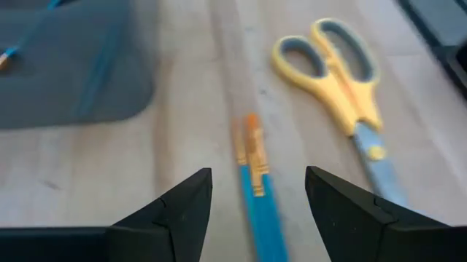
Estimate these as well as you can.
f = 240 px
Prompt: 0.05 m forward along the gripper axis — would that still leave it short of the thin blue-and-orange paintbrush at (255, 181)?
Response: No.

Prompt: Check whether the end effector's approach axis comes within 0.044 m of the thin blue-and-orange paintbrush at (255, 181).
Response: Yes.

